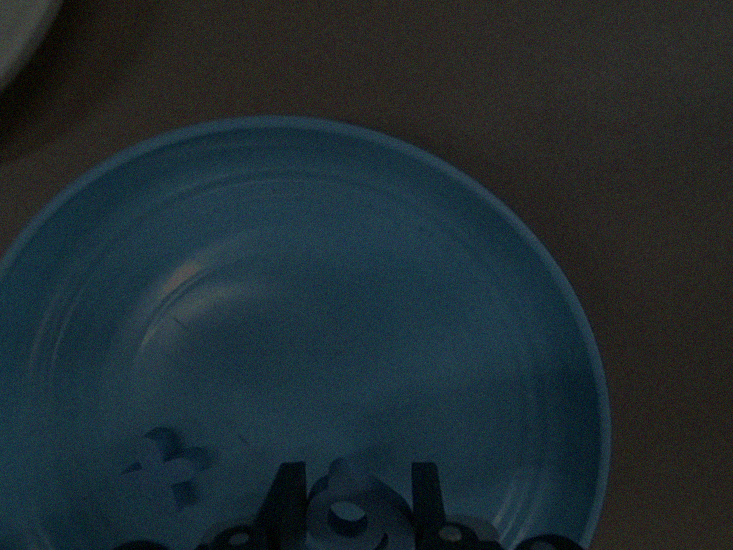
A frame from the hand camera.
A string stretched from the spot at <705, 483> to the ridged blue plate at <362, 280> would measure 15 centimetres.
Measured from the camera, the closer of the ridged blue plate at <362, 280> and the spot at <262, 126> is the spot at <262, 126>.
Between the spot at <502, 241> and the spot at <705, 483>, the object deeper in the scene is the spot at <705, 483>.
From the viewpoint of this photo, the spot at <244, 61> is 18 centimetres away.
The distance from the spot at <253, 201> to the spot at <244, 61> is 5 centimetres.
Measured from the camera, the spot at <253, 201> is 17 centimetres away.
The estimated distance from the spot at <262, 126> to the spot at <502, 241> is 8 centimetres.
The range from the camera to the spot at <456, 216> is 16 centimetres.
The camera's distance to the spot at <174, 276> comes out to 18 centimetres.
